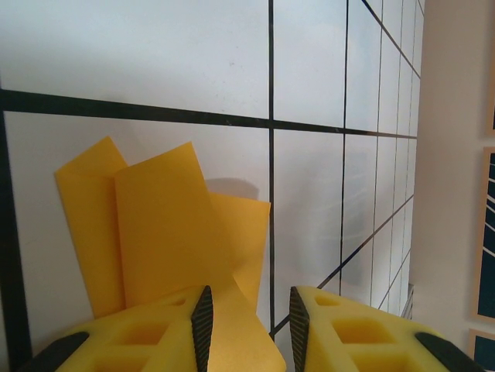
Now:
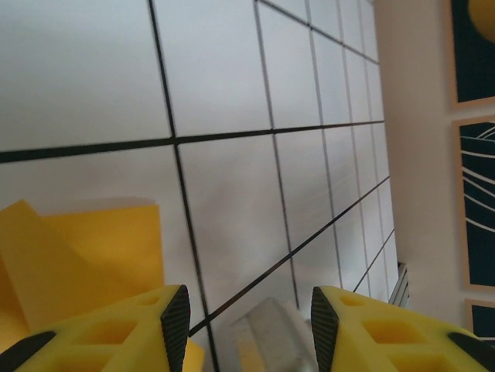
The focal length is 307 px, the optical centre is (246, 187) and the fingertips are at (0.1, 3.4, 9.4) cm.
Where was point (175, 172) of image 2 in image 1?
[268, 159]
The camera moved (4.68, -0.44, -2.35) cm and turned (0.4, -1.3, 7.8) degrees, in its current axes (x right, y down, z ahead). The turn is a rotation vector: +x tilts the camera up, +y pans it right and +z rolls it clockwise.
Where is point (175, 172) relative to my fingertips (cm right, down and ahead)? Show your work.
Same point in image 1: (268, 159)
Lens distortion: small
Corrected for the turn = (268, 159) rotated by (-0.4, 1.3, -7.8) degrees = (271, 158)
Parallax in x = 271 - 175 = 96 px
Pixels from centre = 271 - 246 = 25 px
Depth = (focal length * move right - pixels from centre * move ahead) / parallax = (307 * 4.68 - 25 * (-2.35)) / 96 = (1436.76 - (-58.75)) / 96 = 1495.51 / 96 = 15.6 cm
Right of the camera = (x - centre x) * depth / focal length = (175 - 246) * 15.6 / 307 = -3.6 cm
Down from the camera = (y - centre y) * depth / focal length = (172 - 187) * 15.6 / 307 = -0.8 cm
Offset = (right, down, depth) - fingertips = (-3.6, -0.8, 15.6) - (0.1, 3.4, 9.4) = (-3.7, -4.2, 6.2) cm
Between the fingers? no
